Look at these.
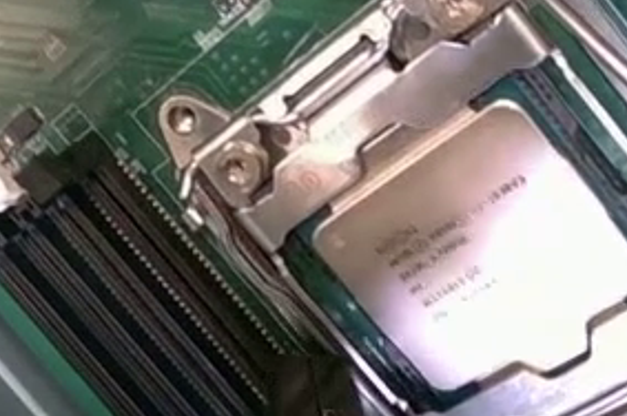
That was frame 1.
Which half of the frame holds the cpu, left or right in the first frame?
right
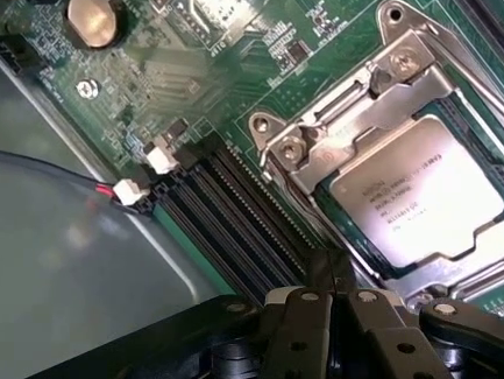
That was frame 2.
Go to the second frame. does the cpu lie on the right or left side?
right
